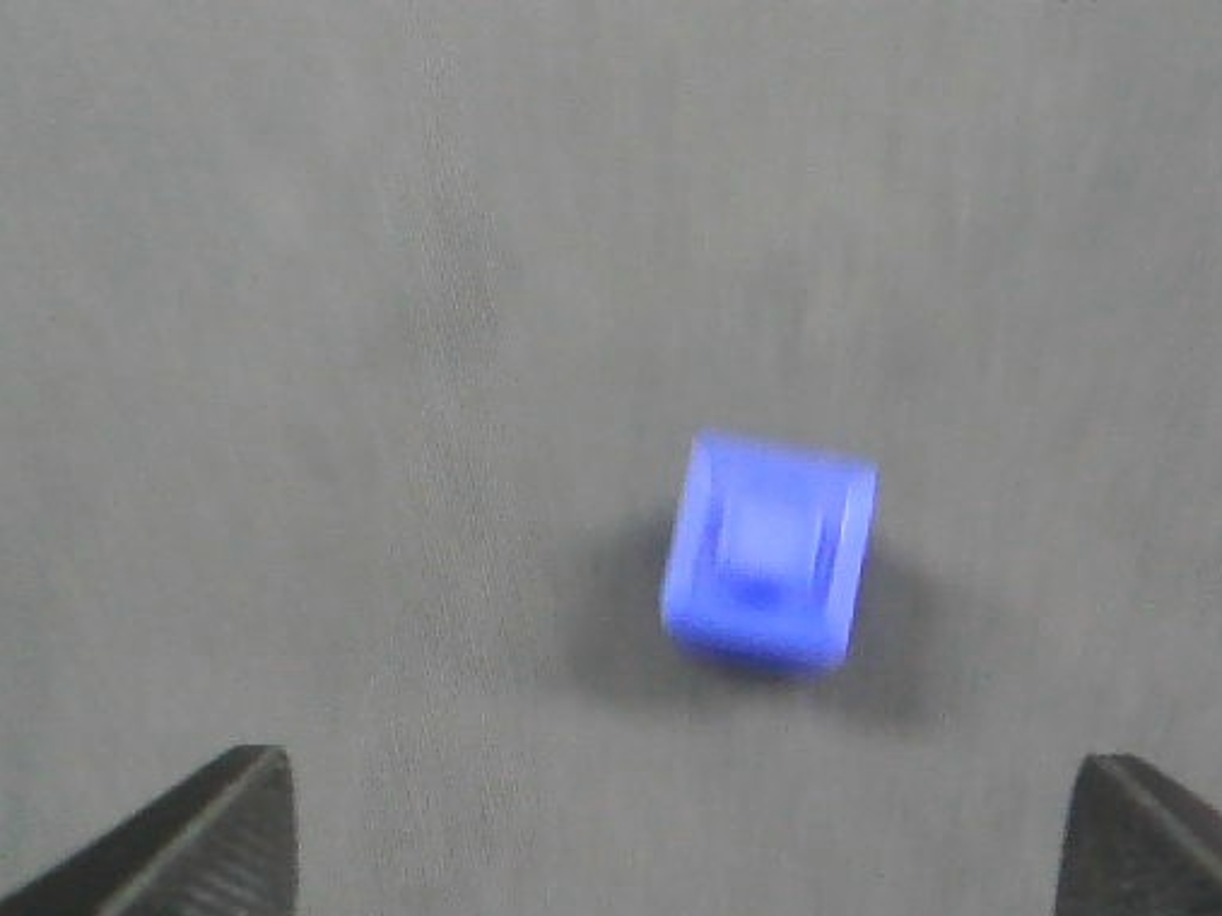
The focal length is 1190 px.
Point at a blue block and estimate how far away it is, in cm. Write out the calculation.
Location: (770, 548)
Endpoints: (672, 535), (862, 573)
Span in the image = √((862 - 672)² + (573 - 535)²) = 194 px
True span ≈ 4.7 cm
Distance = focal length · true span / span in the image = 1190 · 4.7 / 194 = 28.8 cm
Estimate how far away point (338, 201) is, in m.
0.394
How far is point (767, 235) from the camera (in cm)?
38.3
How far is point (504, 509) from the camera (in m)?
0.369
